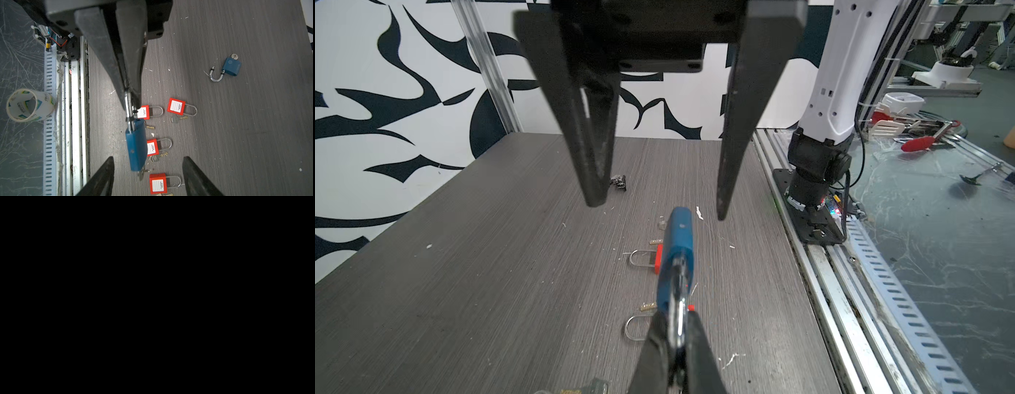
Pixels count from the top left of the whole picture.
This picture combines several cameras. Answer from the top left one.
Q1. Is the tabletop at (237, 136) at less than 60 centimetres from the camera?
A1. yes

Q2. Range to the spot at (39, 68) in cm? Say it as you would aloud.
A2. thirty-five centimetres

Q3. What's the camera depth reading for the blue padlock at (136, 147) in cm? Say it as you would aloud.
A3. ten centimetres

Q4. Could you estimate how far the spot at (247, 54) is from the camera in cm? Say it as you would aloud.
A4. thirty-five centimetres

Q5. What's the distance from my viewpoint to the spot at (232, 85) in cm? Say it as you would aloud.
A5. thirty-four centimetres

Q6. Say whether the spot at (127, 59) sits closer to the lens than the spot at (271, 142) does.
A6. yes

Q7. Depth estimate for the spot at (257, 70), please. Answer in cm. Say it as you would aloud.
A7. thirty-four centimetres

